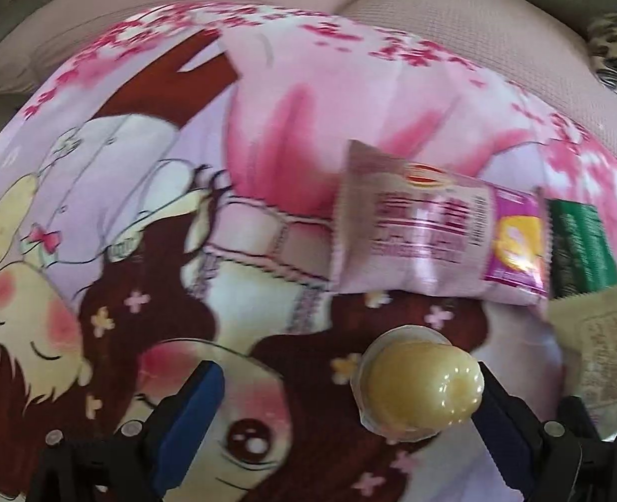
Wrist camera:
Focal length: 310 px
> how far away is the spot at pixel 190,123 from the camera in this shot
14.2 cm.
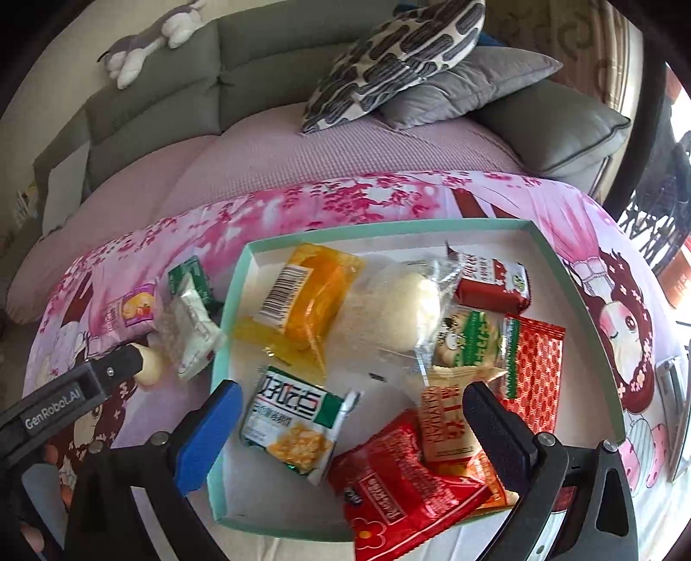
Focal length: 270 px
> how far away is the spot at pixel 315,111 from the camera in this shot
39.5 cm.
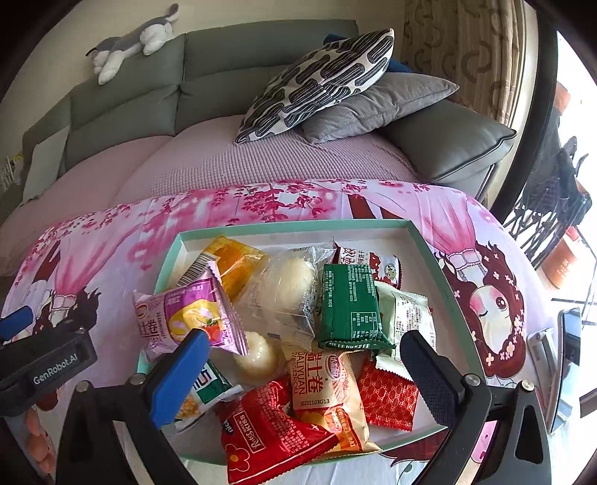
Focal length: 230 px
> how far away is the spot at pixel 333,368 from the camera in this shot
13.9 cm.
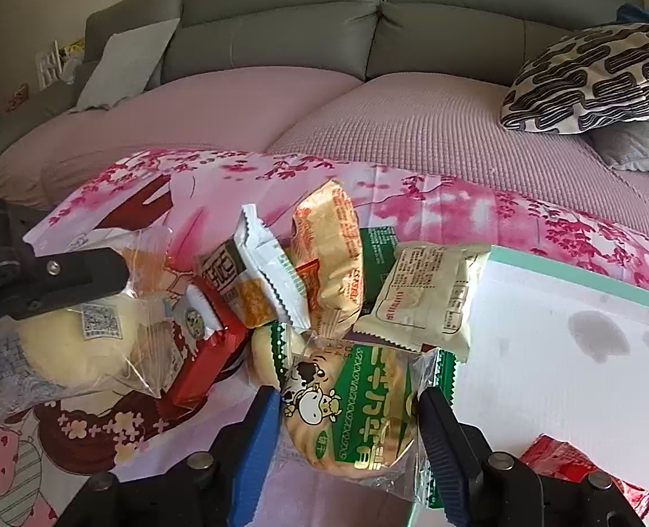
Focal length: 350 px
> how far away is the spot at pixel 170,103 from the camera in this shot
74.9 cm.
